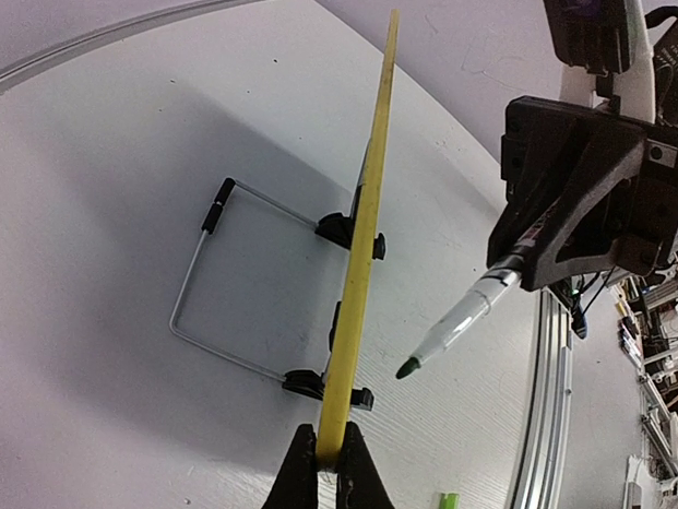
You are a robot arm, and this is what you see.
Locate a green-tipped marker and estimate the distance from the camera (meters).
x=463, y=320, 0.102 m
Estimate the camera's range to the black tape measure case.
There isn't a black tape measure case in this view.
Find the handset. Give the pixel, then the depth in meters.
I can't spot any handset.
